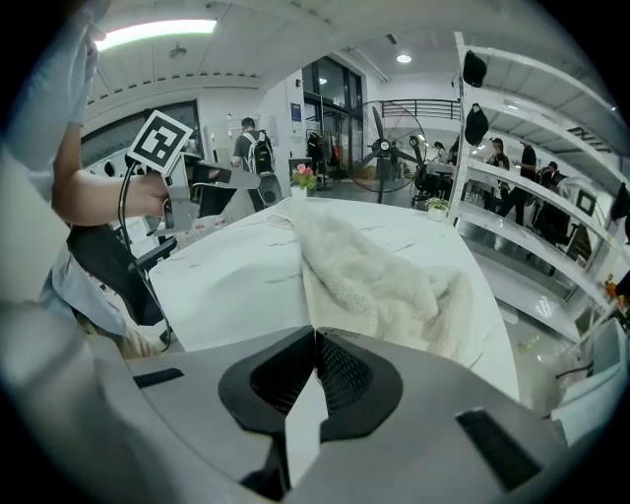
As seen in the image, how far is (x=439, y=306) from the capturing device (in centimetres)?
16.0

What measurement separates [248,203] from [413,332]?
2998 mm

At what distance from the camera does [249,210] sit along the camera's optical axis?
2628mm

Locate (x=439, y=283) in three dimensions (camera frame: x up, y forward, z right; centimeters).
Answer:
(-4.4, 19.7, 19.9)

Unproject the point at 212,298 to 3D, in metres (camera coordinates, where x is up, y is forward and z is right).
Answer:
(-0.070, 0.207, -0.167)

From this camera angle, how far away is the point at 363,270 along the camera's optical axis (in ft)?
0.778

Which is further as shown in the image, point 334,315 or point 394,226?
point 394,226

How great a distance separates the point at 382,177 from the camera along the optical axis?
121.2 centimetres

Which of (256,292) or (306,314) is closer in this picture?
(306,314)

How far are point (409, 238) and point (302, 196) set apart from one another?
1.554 ft

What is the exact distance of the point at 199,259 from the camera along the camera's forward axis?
300 mm

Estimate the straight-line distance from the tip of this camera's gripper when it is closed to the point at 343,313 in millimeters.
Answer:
75

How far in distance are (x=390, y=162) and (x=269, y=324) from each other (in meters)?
1.481

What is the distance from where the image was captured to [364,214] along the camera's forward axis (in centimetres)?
48.2

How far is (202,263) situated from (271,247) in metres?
0.164

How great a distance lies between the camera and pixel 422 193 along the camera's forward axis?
219.0cm

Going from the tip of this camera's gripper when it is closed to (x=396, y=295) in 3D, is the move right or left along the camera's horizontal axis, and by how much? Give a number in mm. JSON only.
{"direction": "right", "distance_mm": 119}

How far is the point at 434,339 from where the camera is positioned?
134 mm

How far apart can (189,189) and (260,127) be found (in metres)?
3.276

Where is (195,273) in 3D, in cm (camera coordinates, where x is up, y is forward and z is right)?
(-3.7, 25.9, -25.1)

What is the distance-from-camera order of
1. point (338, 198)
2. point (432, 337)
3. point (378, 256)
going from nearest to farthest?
point (432, 337)
point (378, 256)
point (338, 198)

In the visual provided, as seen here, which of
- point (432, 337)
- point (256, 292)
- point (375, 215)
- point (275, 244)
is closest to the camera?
point (432, 337)

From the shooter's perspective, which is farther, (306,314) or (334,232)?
(334,232)

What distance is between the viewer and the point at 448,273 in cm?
21.2

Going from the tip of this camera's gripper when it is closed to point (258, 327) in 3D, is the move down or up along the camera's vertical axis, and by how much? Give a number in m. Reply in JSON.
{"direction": "down", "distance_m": 0.036}

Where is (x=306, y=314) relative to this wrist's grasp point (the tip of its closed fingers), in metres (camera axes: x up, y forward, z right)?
(-0.022, 0.076, -0.005)

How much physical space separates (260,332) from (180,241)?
2792 mm
